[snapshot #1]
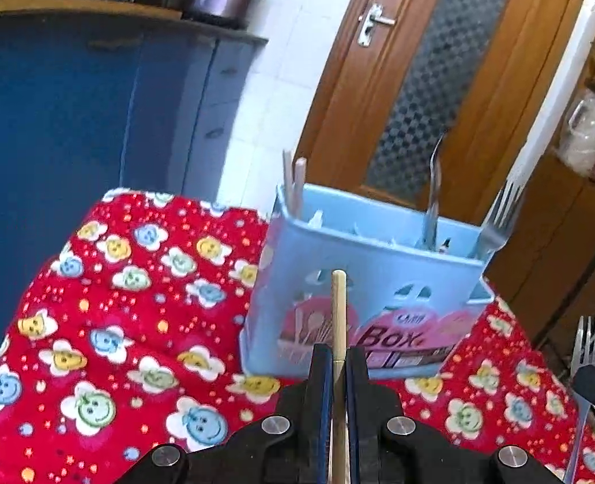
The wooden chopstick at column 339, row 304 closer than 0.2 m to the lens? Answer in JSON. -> {"answer": true}
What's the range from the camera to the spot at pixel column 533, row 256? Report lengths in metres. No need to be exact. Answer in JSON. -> {"answer_m": 1.01}
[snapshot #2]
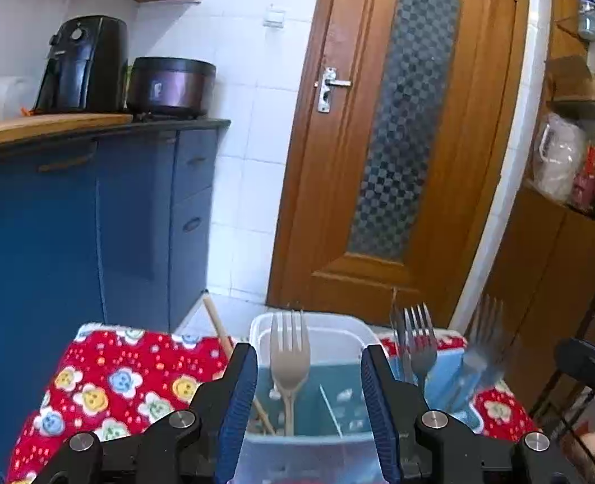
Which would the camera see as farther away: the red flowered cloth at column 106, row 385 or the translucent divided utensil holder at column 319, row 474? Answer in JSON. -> {"answer": "red flowered cloth"}
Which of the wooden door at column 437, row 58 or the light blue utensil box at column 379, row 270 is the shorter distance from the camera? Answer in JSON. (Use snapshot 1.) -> {"answer": "light blue utensil box"}
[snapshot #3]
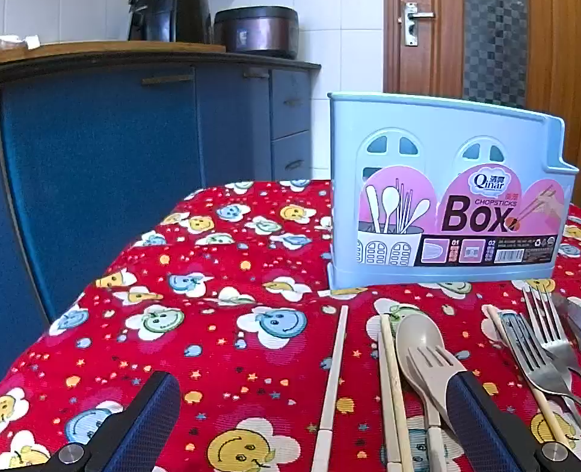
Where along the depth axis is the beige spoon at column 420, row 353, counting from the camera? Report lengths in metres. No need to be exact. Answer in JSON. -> {"answer_m": 0.18}
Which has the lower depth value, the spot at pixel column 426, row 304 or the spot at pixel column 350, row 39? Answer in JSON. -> {"answer": "spot at pixel column 426, row 304"}
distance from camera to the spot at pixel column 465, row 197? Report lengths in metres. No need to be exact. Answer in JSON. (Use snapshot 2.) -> {"answer_m": 1.30}
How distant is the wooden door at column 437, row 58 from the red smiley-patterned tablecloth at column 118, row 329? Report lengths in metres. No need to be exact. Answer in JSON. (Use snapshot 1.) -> {"answer_m": 1.37}
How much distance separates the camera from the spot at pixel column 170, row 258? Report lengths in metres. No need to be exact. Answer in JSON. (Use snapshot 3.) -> {"answer_m": 0.32}
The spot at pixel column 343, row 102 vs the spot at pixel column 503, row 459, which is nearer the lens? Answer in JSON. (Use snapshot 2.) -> {"answer": "spot at pixel column 503, row 459"}
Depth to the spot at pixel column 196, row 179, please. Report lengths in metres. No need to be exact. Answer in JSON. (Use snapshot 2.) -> {"answer_m": 1.20}
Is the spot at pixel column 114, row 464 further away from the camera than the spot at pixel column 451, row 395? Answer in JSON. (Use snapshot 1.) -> {"answer": false}
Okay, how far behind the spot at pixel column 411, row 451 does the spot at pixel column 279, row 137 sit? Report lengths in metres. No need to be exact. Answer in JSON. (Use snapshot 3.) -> {"answer_m": 1.09}
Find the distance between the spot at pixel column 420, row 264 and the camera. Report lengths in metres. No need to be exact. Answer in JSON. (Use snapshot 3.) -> {"answer_m": 0.24}
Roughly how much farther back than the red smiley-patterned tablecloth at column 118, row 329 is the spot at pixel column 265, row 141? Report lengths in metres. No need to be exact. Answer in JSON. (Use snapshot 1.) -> {"answer_m": 1.20}
